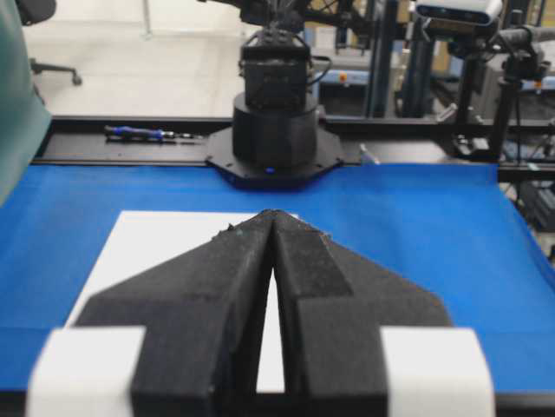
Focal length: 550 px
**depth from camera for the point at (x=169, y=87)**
Its depth is about 315.2 cm.

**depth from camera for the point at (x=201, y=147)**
Its depth is about 87.9 cm.

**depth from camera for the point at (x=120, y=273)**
Its depth is about 13.1 cm.

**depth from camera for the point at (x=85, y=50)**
Its depth is about 374.5 cm.

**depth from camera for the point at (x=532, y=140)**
Its depth is about 91.8 cm.

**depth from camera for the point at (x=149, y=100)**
Its depth is about 296.7 cm.

